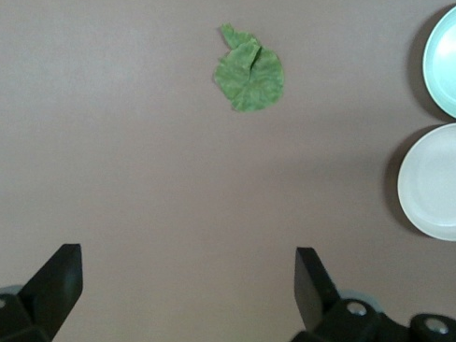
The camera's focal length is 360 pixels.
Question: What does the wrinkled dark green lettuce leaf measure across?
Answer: 4 inches

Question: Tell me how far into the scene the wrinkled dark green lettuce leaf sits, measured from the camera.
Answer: 23 inches

